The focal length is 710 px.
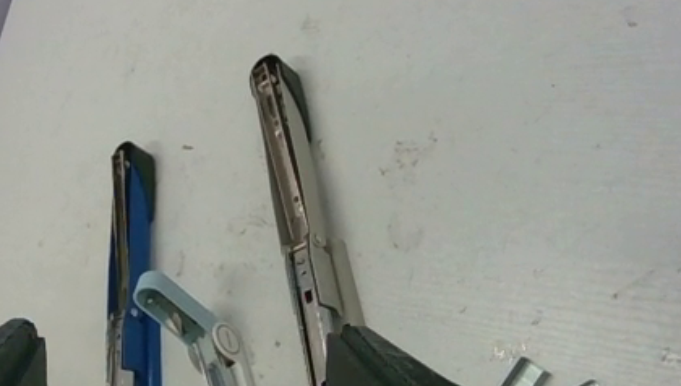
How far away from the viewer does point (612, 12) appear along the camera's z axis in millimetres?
392

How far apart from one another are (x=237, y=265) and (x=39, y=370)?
0.339 meters

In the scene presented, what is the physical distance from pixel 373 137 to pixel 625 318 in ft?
0.579

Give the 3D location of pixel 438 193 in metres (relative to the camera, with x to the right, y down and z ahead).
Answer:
(0.052, 0.001, 0.411)

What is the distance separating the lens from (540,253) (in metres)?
0.369

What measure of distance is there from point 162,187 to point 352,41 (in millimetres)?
184

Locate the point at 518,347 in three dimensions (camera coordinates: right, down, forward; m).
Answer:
(0.084, 0.076, 0.359)

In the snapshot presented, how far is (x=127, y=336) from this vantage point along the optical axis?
47.7 centimetres

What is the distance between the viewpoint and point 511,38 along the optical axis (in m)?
0.418

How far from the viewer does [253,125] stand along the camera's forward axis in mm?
510

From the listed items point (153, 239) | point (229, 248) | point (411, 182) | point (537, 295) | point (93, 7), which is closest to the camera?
point (537, 295)

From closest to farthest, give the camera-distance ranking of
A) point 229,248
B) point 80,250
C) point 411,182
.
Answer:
point 411,182
point 229,248
point 80,250

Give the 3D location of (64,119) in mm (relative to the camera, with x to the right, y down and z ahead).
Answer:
(-269, -73, 658)

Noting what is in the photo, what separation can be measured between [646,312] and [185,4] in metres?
0.433

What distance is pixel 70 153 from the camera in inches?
25.05

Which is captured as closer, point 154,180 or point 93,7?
point 154,180

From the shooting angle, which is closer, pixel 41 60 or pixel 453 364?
pixel 453 364

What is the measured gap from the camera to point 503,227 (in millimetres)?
384

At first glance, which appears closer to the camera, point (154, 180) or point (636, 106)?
point (636, 106)

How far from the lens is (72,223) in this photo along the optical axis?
1.969 feet

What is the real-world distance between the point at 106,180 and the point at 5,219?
0.161 m

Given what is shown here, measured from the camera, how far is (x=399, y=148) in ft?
1.425

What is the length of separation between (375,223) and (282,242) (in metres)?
0.055
